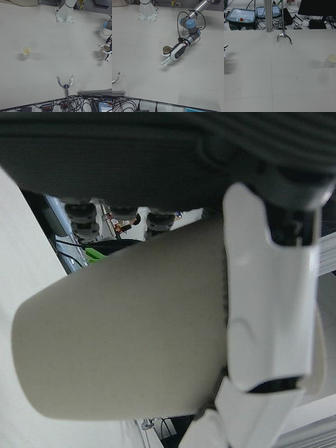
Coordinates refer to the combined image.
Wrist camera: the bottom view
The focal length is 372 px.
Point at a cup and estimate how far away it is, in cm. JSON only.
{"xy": [129, 349], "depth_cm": 11.2}
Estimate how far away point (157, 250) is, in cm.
11.6
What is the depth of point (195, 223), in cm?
11.9
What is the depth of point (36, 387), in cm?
12.9
